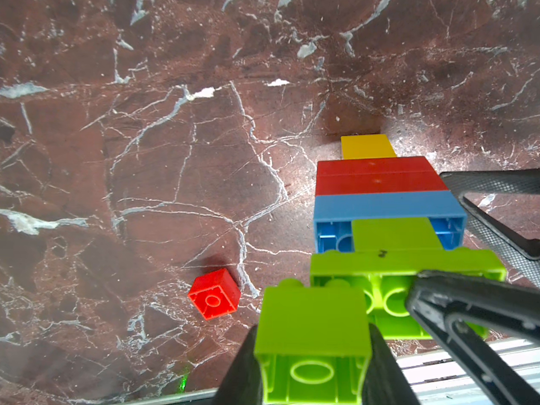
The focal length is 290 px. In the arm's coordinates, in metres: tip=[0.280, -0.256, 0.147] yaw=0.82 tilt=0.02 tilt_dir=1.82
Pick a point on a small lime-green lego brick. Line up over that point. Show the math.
Small lime-green lego brick: at (311, 343)
Going straight down, the gripper lands at: (314, 336)
Offset right in the image ≈ -0.001 m
Offset up in the image ≈ 0.014 m, after correcting for the viewing angle (in raw pixels, the point is below the landing spot)
Image right, in the arm's axes = (cos(yaw), sin(yaw)) = (cos(0.82), sin(0.82)) = (0.682, 0.731)
Image up, in the arm's axes = (-sin(yaw), cos(yaw)) = (-0.731, 0.682)
Move = offset right × image right + offset up × image up = -0.001 × (0.682, 0.731) + 0.014 × (-0.731, 0.682) = (-0.011, 0.009) m
Target = tip + move = (0.280, -0.256) + (-0.011, 0.009) = (0.269, -0.247) m
Length of the move = √((-0.011)² + 0.009²) = 0.014 m
Already lined up (within 0.02 m)? 0.014 < 0.02, so yes
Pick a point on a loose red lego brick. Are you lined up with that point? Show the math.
Loose red lego brick: at (212, 299)
Going straight down, the gripper lands at: (314, 336)
Offset right in the image ≈ -0.088 m
Offset up in the image ≈ -0.119 m, after correcting for the viewing angle (in raw pixels, the point is above the landing spot)
Image right, in the arm's axes = (cos(yaw), sin(yaw)) = (cos(0.82), sin(0.82)) = (0.682, 0.731)
Image up, in the arm's axes = (-sin(yaw), cos(yaw)) = (-0.731, 0.682)
Move = offset right × image right + offset up × image up = -0.088 × (0.682, 0.731) + (-0.119) × (-0.731, 0.682) = (0.027, -0.145) m
Target = tip + move = (0.280, -0.256) + (0.027, -0.145) = (0.307, -0.401) m
Length of the move = √(0.027² + (-0.145)²) = 0.147 m
Lined up (within 0.02 m)? 0.147 ≥ 0.02, so no
